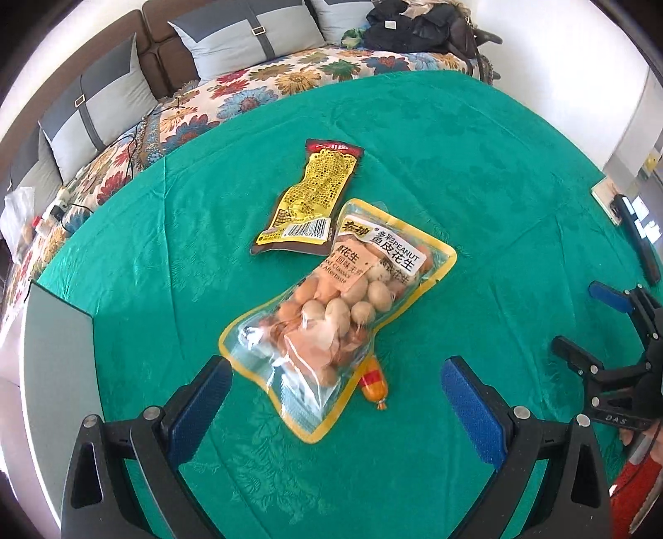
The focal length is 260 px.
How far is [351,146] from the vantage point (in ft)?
0.83

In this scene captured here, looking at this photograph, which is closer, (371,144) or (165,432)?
(165,432)

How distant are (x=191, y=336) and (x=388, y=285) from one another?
15.7 centimetres

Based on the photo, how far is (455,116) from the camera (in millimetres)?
286

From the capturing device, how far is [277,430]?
149 mm

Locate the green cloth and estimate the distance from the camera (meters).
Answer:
(477, 187), 0.222 meters

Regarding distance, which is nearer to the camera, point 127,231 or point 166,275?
point 166,275

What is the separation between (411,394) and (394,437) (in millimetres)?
31

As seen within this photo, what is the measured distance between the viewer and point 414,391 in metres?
0.15

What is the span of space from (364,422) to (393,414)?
20 mm

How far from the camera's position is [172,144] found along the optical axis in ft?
1.59

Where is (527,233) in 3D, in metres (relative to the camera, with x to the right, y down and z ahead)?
(0.190, -0.050, 0.195)

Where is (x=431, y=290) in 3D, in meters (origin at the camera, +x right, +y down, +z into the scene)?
(0.072, 0.005, 0.181)

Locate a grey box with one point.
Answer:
[54,373]

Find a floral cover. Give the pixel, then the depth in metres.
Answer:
(249,91), 0.523 metres

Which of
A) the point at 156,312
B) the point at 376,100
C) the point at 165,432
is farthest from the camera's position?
the point at 376,100

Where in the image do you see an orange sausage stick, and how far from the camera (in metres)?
(373, 384), 0.146 metres

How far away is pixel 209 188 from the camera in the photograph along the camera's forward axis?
252 millimetres

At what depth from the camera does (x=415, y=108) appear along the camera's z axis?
0.29 metres

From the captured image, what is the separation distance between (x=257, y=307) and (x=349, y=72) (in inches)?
29.66

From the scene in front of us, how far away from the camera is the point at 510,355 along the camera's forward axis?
0.504 ft
